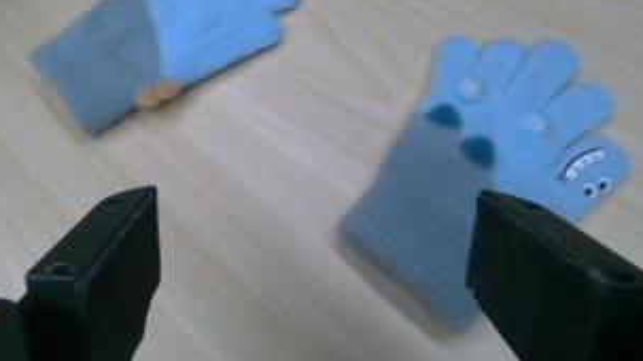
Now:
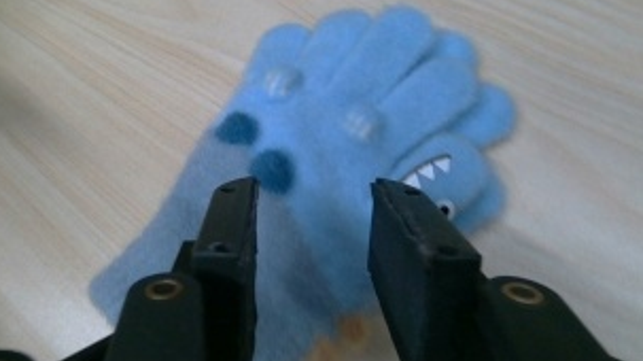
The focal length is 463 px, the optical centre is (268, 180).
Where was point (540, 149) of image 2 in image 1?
[307, 18]
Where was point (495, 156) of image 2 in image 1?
[282, 19]
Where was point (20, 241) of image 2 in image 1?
out of view
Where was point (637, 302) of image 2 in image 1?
[336, 93]
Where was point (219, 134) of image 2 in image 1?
moved
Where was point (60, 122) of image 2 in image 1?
out of view
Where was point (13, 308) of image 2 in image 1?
out of view
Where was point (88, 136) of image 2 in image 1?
out of view
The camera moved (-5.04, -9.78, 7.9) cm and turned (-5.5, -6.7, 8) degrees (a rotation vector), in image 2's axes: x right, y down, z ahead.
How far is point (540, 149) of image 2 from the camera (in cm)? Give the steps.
In image 1: (307, 18)
Lens distortion: small
Without the rotation = (307, 18) rotated by (5.5, 6.7, -8) degrees = (337, -45)
Disparity in x = 337 - 540 = -203 px
Pixels from centre = 337 - 268 = 69 px
Depth = (focal length · move right - pixels from centre · move ahead) / disparity = (463 · (-5.04) - 69 · 7.9) / (-203) = (-2333.52 - 545.1) / (-203) = -2878.62 / (-203) = 14.2 cm
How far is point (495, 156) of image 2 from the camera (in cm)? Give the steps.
In image 1: (282, 19)
Lens distortion: small
Without the rotation = (282, 19) rotated by (5.5, 6.7, -8) degrees = (311, -38)
Disparity in y = -38 - 156 = -194 px
Pixels from centre = -38 - 180 = -218 px
Depth = (focal length · move down - pixels from centre · move ahead) / disparity = (463 · (-9.78) - (-218) · 7.9) / (-194) = (-4528.14 - (-1722.2)) / (-194) = -2805.94 / (-194) = 14.5 cm
